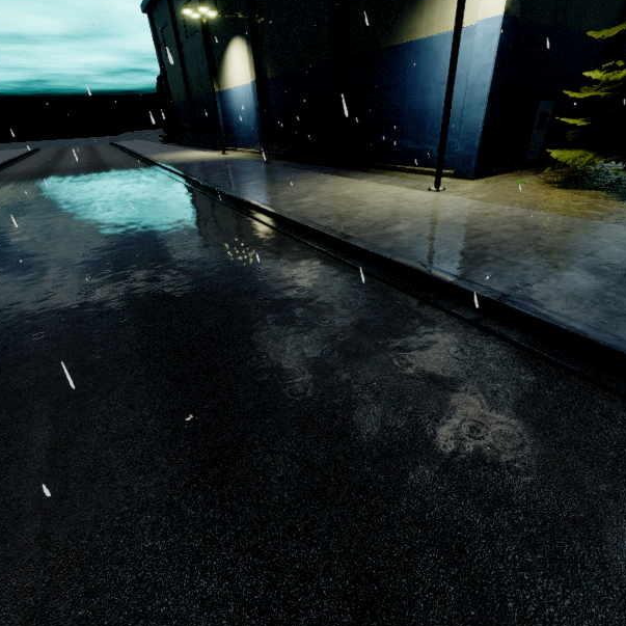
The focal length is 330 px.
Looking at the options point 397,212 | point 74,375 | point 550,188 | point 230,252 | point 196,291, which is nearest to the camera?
point 74,375

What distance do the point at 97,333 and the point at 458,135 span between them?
15.4 m

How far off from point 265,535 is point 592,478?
2710mm

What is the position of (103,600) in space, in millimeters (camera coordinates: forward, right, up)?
(2202, -1392, -1911)

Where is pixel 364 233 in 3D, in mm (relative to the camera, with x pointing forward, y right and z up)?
(7883, 1234, 1892)

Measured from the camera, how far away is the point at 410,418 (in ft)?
11.0

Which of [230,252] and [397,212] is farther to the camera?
[397,212]

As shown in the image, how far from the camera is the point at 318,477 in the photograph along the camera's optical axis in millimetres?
2874

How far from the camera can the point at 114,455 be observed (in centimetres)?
319

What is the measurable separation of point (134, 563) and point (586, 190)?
48.8 feet

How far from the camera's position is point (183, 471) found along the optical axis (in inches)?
118

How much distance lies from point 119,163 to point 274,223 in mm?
26718

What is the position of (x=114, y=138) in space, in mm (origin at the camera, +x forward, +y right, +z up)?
(75333, -44350, 39013)

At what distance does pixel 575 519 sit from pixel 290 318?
390 cm

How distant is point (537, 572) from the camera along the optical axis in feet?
7.18

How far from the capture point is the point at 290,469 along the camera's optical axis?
2950 mm

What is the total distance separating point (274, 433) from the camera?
3304 millimetres

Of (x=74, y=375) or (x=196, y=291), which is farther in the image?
(x=196, y=291)

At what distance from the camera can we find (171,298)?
6.03 meters

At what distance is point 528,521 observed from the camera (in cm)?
246

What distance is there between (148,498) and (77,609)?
0.75m

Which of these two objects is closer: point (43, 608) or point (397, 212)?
point (43, 608)

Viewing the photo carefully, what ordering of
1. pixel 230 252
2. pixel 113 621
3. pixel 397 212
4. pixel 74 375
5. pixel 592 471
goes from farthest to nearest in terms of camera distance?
pixel 397 212 → pixel 230 252 → pixel 74 375 → pixel 592 471 → pixel 113 621
